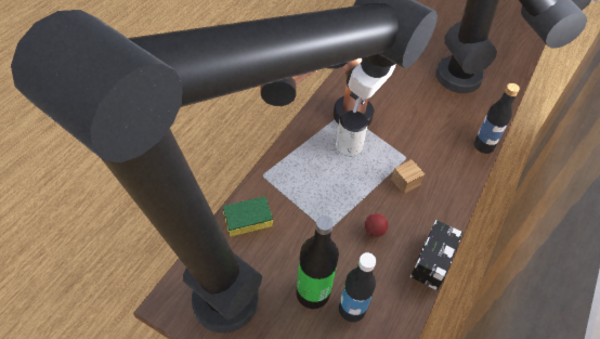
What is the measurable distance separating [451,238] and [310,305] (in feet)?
1.160

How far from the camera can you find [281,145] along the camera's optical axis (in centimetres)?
144.0

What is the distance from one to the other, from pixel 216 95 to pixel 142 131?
114 millimetres

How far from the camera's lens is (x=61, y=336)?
172.6cm

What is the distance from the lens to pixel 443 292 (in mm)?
1865

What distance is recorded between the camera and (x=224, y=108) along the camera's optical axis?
2329 millimetres

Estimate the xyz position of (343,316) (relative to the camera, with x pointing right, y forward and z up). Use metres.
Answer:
(0.095, 1.157, -0.316)

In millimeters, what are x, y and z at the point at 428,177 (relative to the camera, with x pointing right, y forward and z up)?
(342, 1401, -20)

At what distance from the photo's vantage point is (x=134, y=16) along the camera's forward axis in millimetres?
2668

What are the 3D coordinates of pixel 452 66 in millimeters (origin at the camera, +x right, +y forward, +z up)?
(463, 1577, 313)

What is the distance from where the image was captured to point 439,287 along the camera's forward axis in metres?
1.197

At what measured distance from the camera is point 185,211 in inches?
28.39

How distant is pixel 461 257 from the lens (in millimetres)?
1951

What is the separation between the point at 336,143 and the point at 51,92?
1.006 metres

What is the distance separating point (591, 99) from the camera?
139.2cm

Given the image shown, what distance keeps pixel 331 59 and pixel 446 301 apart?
4.429ft
